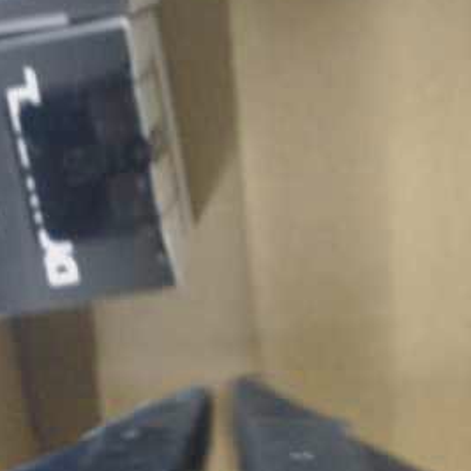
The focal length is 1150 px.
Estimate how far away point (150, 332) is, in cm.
31.7
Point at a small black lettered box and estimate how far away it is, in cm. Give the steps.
Position in the image: (55, 122)
Opposite edges: (37, 34), (86, 303)
Span in the image = sqrt((86 - 37)^2 + (303 - 34)^2) = 273 px
Actual span: about 5.9 cm
Depth = focal length * actual span / span in the image = 1150 * 5.9 / 273 = 24.9 cm
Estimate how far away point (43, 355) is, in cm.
32.2
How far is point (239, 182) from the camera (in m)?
0.300
